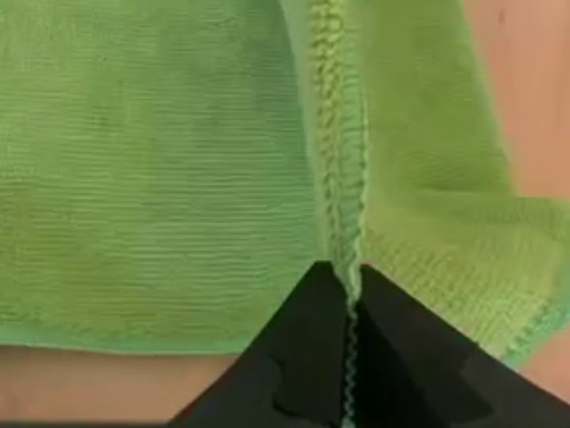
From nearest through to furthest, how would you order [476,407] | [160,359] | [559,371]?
1. [476,407]
2. [160,359]
3. [559,371]

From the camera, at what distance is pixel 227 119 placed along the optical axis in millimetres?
208

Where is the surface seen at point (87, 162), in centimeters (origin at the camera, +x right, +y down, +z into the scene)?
(-6.0, -1.6, 19.5)

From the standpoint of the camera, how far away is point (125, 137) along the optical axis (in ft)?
0.66

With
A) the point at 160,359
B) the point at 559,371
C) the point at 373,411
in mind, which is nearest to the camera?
the point at 373,411

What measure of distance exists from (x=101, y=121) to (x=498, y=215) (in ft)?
0.42

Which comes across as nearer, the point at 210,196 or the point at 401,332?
the point at 401,332

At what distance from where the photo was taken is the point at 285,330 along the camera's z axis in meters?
0.08

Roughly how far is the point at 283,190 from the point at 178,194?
3.2 cm

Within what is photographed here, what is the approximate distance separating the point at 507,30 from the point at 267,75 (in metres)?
0.11

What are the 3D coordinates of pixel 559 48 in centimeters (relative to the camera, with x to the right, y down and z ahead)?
(11.2, -6.8, 26.1)

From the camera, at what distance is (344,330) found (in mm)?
84

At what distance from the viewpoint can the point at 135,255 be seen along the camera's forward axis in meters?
0.19

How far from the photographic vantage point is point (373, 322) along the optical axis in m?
0.09

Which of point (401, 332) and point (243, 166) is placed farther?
point (243, 166)

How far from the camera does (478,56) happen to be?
250 mm

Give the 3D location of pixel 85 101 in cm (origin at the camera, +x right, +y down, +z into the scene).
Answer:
(-6.3, -3.5, 20.1)

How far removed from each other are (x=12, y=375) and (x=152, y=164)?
2.85 inches

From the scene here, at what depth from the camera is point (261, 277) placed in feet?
0.63

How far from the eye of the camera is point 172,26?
8.49 inches

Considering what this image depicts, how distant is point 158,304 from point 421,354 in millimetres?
122

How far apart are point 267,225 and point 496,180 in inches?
3.14

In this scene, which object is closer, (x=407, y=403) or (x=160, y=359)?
(x=407, y=403)
